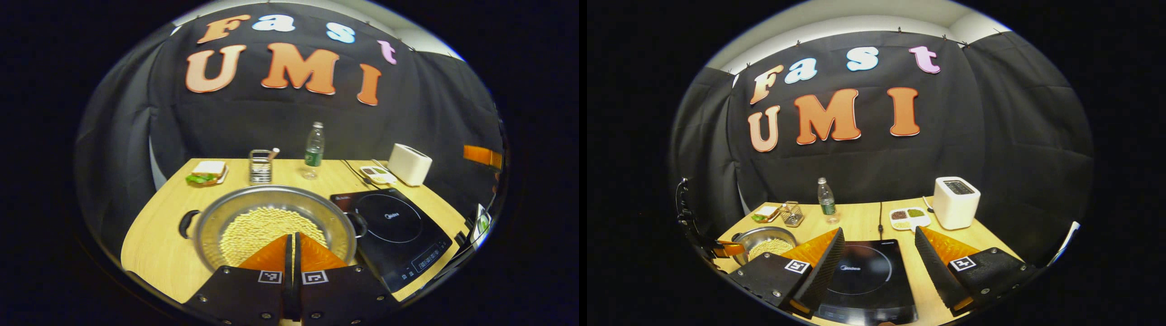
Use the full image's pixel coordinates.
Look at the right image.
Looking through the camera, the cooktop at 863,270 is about 265 mm away.
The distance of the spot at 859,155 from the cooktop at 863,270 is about 630 mm.
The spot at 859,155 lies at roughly 776 mm from the camera.
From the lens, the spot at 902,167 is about 802 mm away.
